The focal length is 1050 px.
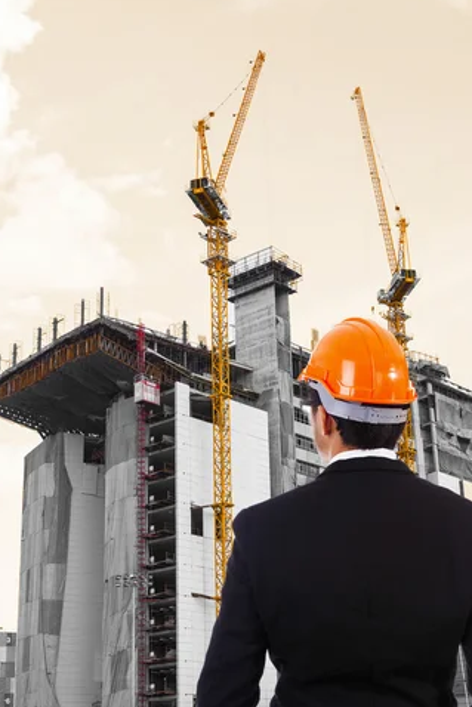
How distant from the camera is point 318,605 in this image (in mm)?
3678

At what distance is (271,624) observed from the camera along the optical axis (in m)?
3.74

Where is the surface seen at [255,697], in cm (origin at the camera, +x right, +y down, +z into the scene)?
(7, 124, 378)

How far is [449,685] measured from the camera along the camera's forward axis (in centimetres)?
383

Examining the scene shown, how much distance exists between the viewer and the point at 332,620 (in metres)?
3.66

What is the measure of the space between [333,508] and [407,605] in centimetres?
44

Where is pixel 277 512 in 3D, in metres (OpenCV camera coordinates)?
(0.15, 0.59, 3.90)

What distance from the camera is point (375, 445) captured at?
4.25 metres

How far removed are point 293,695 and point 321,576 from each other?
44cm

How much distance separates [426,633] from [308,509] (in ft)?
2.00

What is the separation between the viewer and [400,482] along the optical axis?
3.98m

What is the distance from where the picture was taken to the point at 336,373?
4353 mm

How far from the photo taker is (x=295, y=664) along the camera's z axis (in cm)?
371

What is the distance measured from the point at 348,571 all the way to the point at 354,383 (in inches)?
35.1

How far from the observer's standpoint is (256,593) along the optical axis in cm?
377

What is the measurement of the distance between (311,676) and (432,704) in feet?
1.46

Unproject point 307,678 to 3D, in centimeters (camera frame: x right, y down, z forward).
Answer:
(25, 114, 368)

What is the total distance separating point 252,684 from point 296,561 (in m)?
0.48
